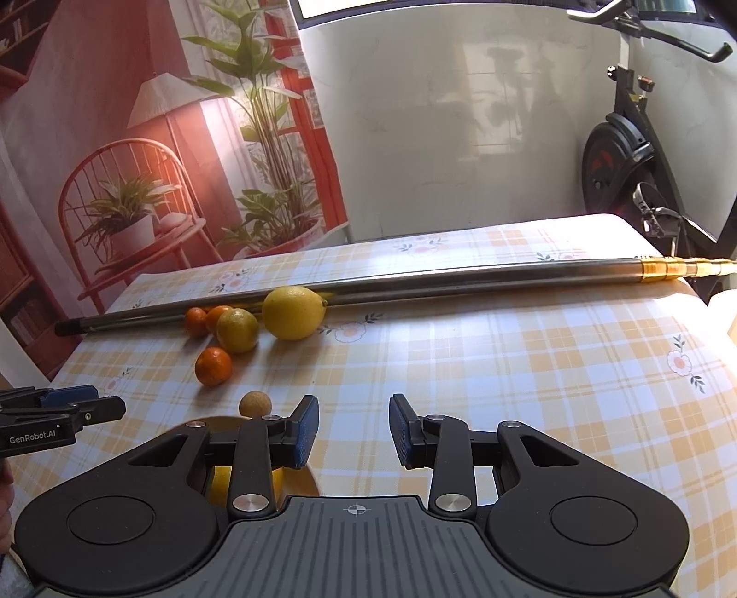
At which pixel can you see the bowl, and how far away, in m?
(302, 483), 0.209 m

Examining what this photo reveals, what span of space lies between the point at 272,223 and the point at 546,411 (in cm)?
104.6

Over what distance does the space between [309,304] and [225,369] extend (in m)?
0.105

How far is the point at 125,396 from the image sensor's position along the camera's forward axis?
34.6 centimetres

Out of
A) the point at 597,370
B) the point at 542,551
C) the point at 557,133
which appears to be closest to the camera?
the point at 542,551

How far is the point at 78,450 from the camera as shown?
28.8 centimetres

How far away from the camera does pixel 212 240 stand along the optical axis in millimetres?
1001

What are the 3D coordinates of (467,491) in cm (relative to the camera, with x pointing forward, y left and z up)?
(6.1, -2.3, -3.4)

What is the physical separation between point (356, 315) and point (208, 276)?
30.5 centimetres

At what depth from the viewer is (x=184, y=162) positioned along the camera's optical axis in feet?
2.746

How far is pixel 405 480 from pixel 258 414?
13.0cm

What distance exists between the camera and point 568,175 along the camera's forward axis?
116.5 centimetres

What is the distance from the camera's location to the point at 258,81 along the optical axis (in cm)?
84.4

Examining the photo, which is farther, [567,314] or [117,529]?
[567,314]

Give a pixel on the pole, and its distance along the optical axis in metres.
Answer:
[461, 276], 0.333 metres

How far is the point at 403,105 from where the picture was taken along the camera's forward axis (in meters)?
1.122

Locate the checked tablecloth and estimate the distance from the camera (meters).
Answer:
[530,368], 0.255 meters

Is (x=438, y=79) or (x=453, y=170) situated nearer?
(x=438, y=79)

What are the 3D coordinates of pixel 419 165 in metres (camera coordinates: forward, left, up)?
(1.277, -0.272, 0.637)

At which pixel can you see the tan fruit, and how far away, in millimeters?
(254,404), 272 millimeters

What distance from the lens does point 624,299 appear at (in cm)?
27.6
